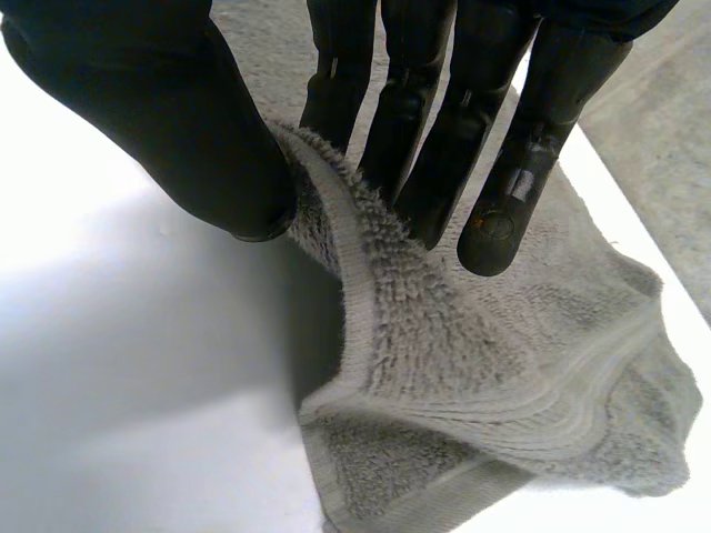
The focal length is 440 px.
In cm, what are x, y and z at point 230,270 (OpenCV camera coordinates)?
(-4.4, 0.3, 16.0)

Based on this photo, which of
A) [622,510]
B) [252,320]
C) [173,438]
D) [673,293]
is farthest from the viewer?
[673,293]

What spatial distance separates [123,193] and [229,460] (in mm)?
95

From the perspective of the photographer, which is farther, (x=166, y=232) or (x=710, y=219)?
(x=710, y=219)

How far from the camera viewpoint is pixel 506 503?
0.621 ft

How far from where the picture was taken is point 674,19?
0.532 m

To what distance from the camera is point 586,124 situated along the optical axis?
61.4 centimetres

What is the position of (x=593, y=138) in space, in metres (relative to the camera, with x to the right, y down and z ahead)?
(0.339, -0.175, 0.609)

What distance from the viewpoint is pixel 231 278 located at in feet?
0.522

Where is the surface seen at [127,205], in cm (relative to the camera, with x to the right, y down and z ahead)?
(-7.7, -2.0, 14.9)

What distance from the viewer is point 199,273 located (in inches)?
6.02

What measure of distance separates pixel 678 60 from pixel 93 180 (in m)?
0.662

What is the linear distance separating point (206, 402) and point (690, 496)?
1.054 feet

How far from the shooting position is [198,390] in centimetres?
13.7

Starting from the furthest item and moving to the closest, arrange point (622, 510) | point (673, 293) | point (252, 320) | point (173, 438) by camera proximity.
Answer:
1. point (673, 293)
2. point (622, 510)
3. point (252, 320)
4. point (173, 438)

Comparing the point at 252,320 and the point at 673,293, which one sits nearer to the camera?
the point at 252,320

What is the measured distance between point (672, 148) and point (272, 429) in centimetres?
62.2

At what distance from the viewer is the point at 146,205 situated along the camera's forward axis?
6.00 inches

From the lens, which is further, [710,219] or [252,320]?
[710,219]

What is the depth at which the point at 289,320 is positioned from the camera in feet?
0.539

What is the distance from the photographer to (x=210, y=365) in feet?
0.465

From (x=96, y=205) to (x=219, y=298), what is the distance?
0.050 m

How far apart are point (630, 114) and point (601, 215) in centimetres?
20.2
